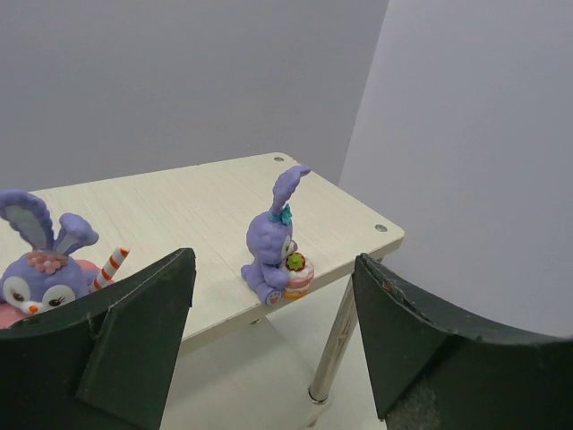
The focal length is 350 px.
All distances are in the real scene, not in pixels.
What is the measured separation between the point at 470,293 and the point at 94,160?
0.689 meters

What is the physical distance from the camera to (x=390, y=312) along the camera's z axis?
96 mm

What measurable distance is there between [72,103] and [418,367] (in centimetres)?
52.6

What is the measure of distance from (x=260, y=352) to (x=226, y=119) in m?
0.385

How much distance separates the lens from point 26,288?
15.1 cm

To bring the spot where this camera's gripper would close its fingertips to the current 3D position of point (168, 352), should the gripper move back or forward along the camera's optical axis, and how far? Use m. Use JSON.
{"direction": "back", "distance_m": 0.031}

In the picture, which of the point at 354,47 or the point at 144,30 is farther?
the point at 354,47

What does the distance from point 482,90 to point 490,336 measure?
640 millimetres

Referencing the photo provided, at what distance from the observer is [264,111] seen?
25.42 inches

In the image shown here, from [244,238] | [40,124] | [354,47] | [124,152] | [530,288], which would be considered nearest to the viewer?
[244,238]

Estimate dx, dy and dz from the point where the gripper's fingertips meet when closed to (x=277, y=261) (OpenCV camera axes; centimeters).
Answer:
(0.0, 0.9, 6.7)

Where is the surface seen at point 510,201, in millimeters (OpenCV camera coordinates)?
(375, -30, 578)

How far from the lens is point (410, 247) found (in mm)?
756

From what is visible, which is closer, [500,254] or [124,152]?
[124,152]

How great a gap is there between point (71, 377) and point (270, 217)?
15.5 centimetres

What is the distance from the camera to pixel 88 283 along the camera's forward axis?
6.83 inches

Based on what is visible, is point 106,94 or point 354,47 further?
point 354,47

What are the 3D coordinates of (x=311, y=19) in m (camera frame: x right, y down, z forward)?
(0.046, -0.344, 0.601)

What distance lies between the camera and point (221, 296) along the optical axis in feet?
0.753

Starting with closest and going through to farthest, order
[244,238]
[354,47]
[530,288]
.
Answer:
[244,238] → [530,288] → [354,47]

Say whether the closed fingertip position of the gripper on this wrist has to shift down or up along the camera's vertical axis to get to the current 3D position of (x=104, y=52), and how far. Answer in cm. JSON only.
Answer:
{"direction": "up", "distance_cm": 23.2}

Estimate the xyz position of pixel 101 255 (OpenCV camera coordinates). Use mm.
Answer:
(-127, 25, 242)

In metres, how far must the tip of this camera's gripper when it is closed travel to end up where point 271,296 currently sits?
0.082

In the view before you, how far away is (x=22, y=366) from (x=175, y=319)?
7.3 cm

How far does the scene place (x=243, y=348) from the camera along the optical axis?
1.725 ft

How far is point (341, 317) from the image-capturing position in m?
0.393

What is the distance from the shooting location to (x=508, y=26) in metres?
0.535
